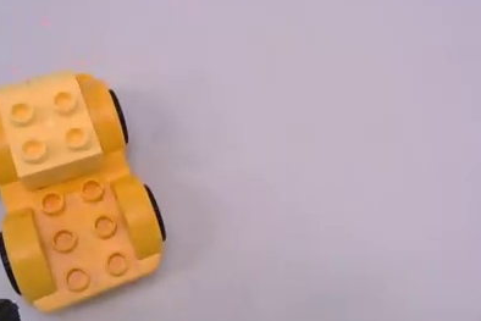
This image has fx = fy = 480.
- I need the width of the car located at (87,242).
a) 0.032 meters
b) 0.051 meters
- b)
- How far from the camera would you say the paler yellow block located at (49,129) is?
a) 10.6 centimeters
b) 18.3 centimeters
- b)
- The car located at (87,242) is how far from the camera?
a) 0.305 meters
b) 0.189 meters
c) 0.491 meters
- b)
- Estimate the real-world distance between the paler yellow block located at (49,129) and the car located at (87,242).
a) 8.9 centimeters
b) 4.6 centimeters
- b)
